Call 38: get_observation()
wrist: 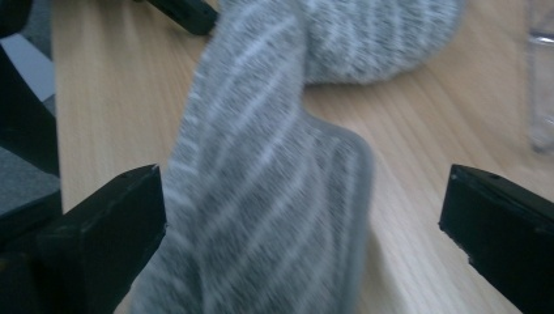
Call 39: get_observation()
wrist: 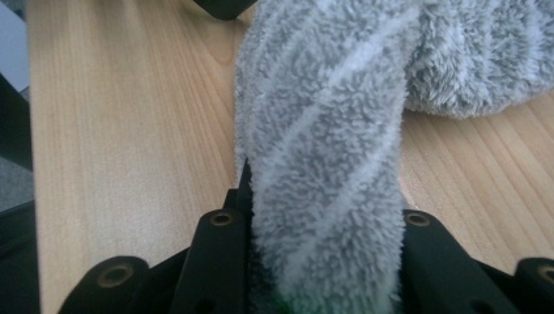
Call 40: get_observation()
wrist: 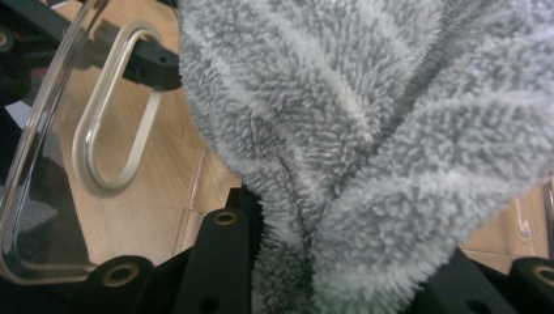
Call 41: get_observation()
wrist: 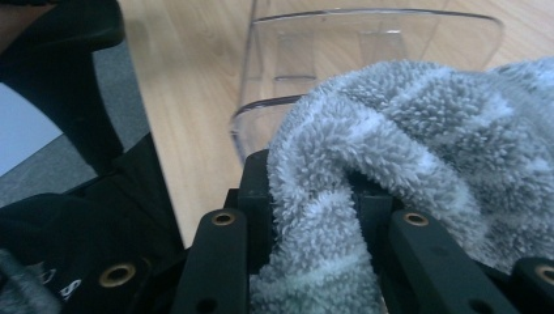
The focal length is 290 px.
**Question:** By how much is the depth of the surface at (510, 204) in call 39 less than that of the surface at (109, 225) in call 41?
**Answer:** 18.8 centimetres

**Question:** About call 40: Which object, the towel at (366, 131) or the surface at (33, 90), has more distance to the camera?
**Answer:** The surface at (33, 90)

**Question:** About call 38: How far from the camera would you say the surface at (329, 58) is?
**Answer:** 14.7 centimetres

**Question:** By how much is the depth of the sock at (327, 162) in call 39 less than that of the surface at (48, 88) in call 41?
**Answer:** 28.3 centimetres

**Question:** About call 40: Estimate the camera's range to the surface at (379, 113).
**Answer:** 6.5 centimetres

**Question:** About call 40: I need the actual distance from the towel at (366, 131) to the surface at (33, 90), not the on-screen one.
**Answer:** 30.4 centimetres

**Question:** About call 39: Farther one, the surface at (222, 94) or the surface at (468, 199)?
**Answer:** The surface at (222, 94)

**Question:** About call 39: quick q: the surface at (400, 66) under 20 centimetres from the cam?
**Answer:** Yes

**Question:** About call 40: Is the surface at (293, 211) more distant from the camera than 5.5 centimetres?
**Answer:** Yes

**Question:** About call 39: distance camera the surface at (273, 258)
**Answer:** 6.8 centimetres

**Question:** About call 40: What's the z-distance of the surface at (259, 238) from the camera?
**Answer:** 8.1 centimetres

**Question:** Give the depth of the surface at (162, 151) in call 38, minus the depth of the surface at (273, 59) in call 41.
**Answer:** -15.7 centimetres

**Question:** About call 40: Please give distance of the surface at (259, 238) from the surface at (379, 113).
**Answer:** 4.7 centimetres

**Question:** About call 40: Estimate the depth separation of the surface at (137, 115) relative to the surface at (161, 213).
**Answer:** 3.4 centimetres

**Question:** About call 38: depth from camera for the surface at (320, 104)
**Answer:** 16.9 centimetres

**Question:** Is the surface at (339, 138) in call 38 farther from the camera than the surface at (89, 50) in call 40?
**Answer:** Yes

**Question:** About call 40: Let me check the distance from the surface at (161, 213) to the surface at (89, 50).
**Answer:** 13.9 centimetres

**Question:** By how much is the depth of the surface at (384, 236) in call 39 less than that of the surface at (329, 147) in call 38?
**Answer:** 9.4 centimetres

